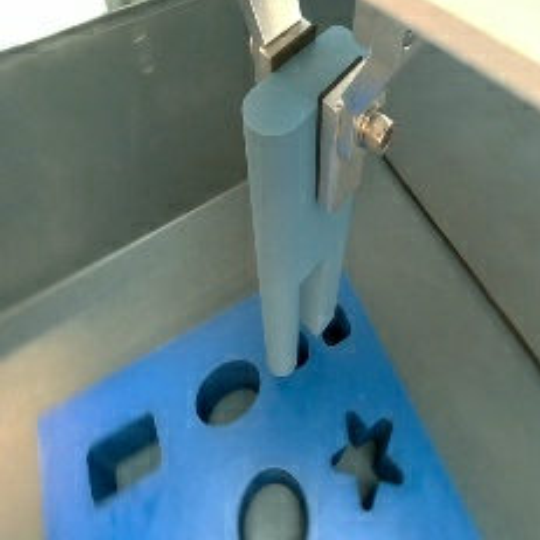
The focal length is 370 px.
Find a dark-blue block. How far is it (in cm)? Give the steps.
Pixel: (347, 391)
Edges: (52, 410), (412, 410)
Span in the image = 412 - 52 = 360 px
Physical span ≈ 24.1 cm
Distance from the camera = focal length · physical span / span in the image = 370 · 24.1 / 360 = 24.8 cm
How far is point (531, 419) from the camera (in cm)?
29.6
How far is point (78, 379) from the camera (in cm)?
29.8
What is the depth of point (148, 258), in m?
0.35
